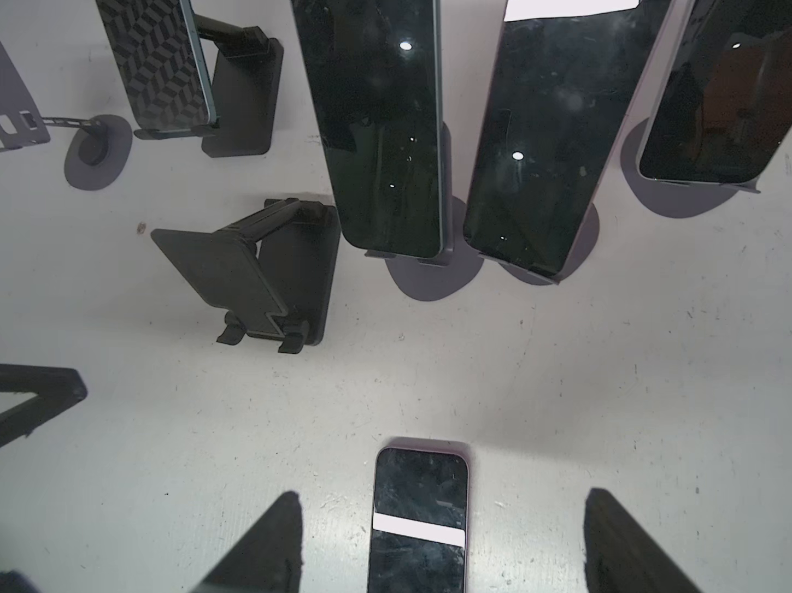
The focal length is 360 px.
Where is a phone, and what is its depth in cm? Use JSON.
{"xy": [417, 546], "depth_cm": 25.8}
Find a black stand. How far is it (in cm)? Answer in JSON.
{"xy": [286, 321], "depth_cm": 28.0}
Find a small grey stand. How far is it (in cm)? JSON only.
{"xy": [100, 146], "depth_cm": 38.6}
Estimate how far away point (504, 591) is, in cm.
24.8
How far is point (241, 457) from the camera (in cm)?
30.1
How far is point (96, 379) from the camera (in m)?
0.342
